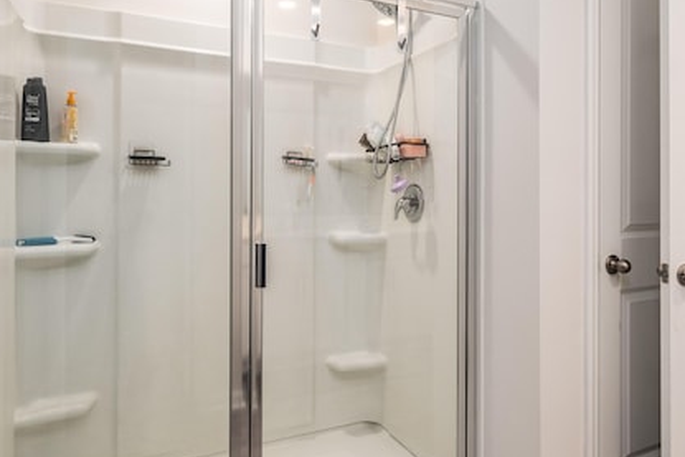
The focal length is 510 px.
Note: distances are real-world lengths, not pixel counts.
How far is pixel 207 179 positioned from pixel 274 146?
0.93 ft

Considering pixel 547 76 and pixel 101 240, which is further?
pixel 101 240

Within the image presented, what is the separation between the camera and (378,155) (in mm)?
2115

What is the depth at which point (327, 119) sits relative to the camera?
202 centimetres

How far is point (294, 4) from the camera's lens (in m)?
1.74

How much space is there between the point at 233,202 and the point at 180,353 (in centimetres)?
73

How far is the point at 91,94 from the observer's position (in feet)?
6.61

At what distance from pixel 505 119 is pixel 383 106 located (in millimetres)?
553

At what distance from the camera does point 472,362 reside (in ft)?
6.21

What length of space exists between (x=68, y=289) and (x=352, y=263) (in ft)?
3.46

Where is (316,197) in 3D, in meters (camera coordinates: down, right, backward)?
(-0.12, -0.09, -1.96)

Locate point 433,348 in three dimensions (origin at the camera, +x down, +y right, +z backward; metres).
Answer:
(0.50, 0.38, -2.06)

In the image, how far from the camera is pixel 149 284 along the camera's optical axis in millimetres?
2046

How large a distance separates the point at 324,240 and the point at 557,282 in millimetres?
878

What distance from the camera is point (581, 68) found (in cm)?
166

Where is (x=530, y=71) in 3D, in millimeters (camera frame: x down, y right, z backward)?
(-508, 615, -1640)

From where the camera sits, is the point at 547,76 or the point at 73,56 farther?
the point at 73,56

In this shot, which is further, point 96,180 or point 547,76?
point 96,180

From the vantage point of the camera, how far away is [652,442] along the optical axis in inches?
69.8

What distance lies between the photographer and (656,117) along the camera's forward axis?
5.98 ft

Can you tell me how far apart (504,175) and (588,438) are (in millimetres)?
949
